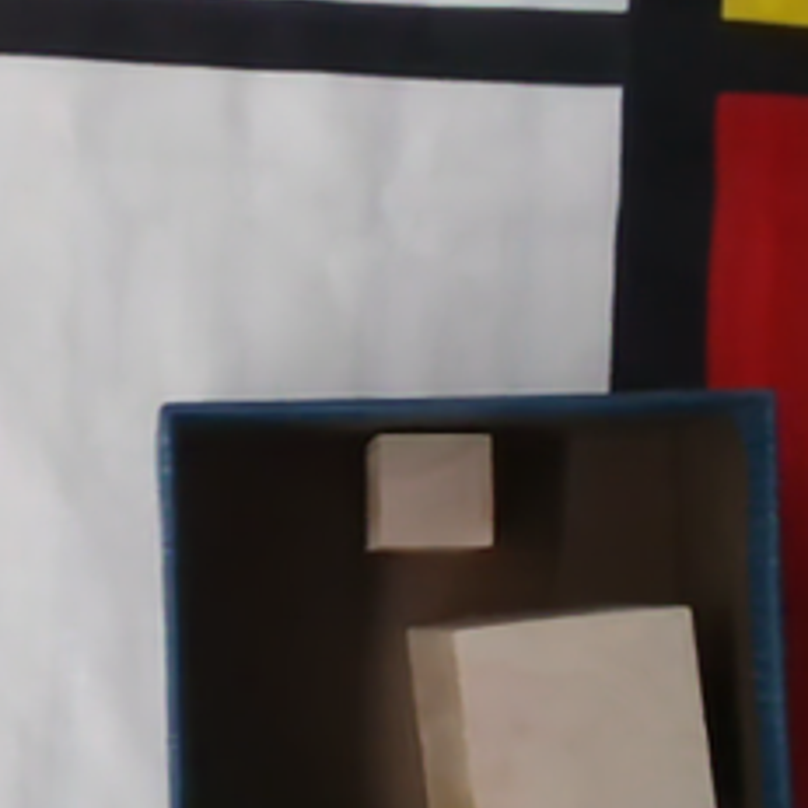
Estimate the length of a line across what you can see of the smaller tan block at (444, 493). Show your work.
Actual span ~ 3.2 cm
Endpoints: (369, 493), (491, 493)
Span in the image = 491 - 369 = 122 px
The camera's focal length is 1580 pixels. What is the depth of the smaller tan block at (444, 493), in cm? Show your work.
Distance = focal length * actual span / span in the image = 1580 * 3.2 / 122 = 41.4 cm
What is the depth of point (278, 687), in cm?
43.2
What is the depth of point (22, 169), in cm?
43.9
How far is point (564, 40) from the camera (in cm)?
44.8
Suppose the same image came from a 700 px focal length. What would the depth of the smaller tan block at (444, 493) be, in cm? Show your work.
Distance = focal length * actual span / span in the image = 700 * 3.2 / 122 = 18.4 cm
